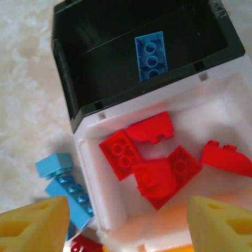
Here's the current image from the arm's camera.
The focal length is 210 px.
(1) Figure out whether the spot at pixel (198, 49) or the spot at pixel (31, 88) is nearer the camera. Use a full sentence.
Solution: Out of the spot at pixel (31, 88) and the spot at pixel (198, 49), closest to the camera is the spot at pixel (198, 49).
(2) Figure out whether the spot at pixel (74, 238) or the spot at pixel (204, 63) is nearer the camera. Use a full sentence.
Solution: Out of the spot at pixel (204, 63) and the spot at pixel (74, 238), closest to the camera is the spot at pixel (204, 63).
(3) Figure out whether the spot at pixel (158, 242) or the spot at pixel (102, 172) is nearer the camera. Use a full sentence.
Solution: Out of the spot at pixel (102, 172) and the spot at pixel (158, 242), closest to the camera is the spot at pixel (158, 242).
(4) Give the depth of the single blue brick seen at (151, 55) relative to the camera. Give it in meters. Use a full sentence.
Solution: In camera coordinates, the single blue brick seen at (151, 55) has a depth of 0.235 m.
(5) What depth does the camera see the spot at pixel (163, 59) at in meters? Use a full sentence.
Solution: The spot at pixel (163, 59) is at a depth of 0.233 m.
